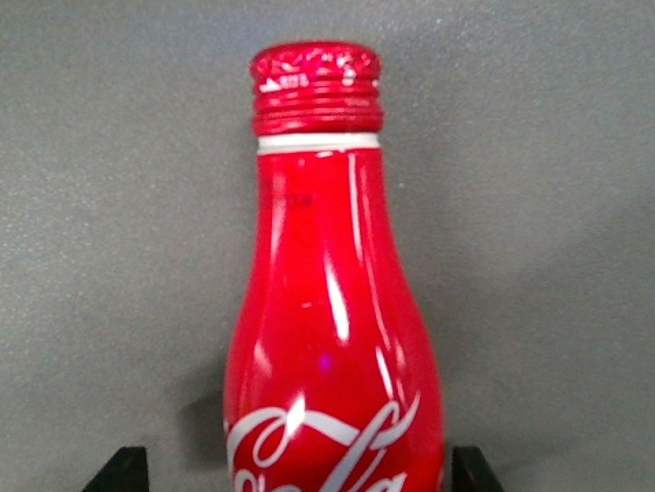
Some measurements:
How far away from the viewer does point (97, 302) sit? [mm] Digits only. 149
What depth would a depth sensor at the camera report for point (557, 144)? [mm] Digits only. 141
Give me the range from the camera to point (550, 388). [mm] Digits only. 150
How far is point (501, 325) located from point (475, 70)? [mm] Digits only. 70
